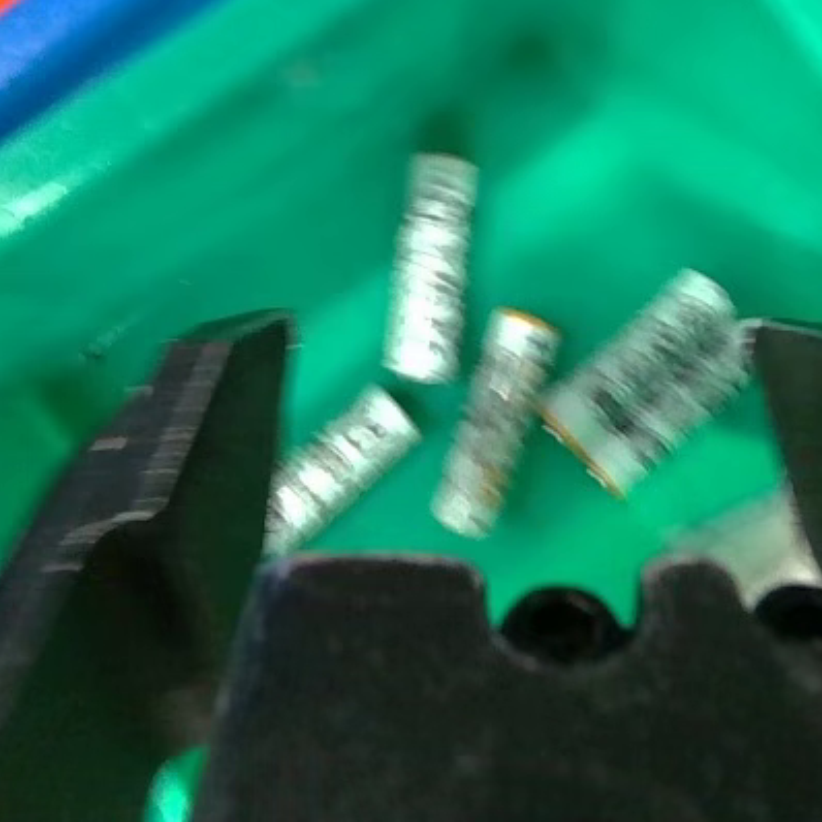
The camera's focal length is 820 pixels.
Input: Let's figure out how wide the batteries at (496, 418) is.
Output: approx. 14 mm
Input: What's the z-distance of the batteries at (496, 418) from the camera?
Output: approx. 169 mm
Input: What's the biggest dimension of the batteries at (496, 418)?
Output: approx. 48 mm
